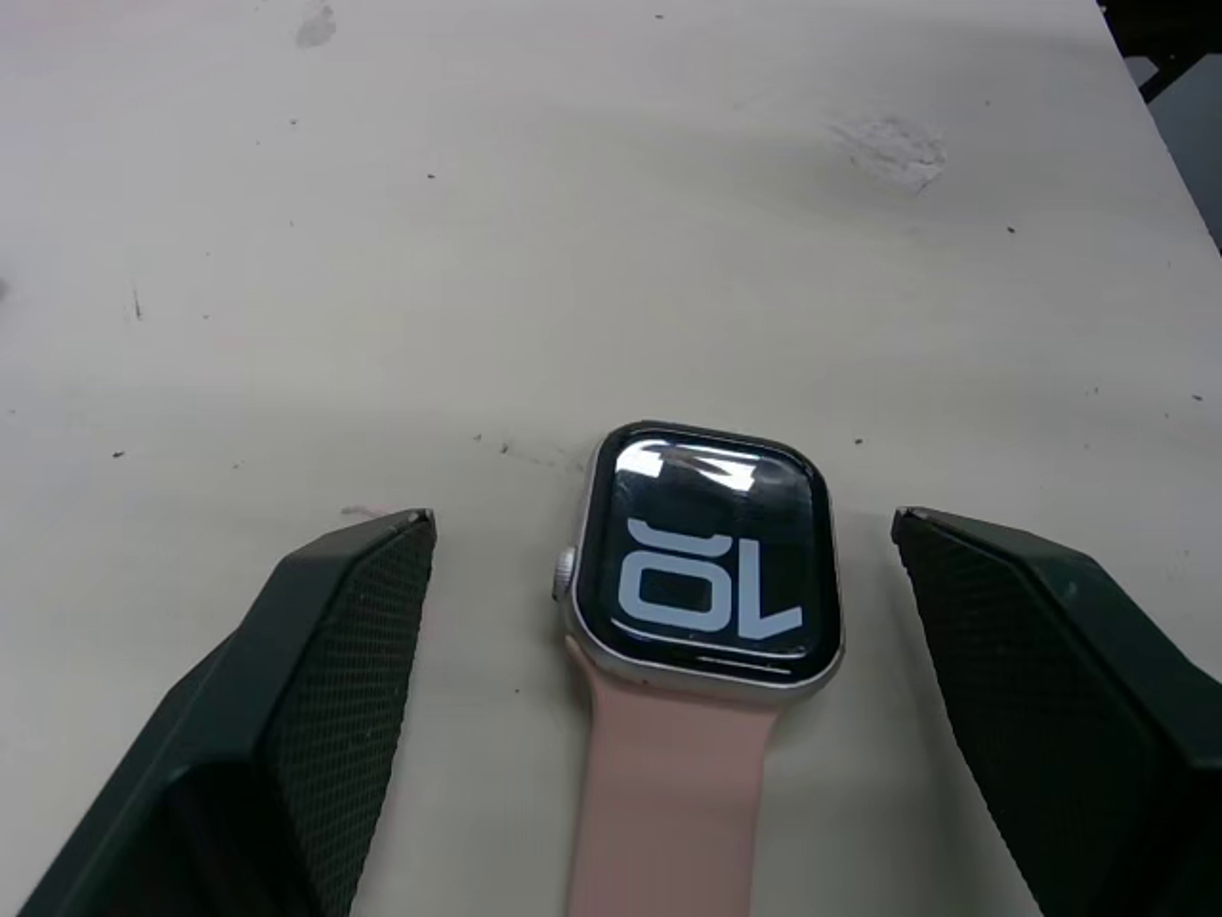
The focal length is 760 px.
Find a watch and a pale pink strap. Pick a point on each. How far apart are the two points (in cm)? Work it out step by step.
Watch: at (697, 593), depth ≈ 9.3 cm
Pale pink strap: at (676, 763), depth ≈ 8.8 cm
Gap in the image plane ≈ 1.9 cm
Depth gap = 9.3 - 8.8 = 0.5 cm
Total distance = √(gap in the image plane² + depth gap²) = √(1.9² + 0.5²) = 2.0 cm
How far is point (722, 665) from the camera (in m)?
0.09
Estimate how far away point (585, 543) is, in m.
0.10
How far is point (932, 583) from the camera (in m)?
0.09
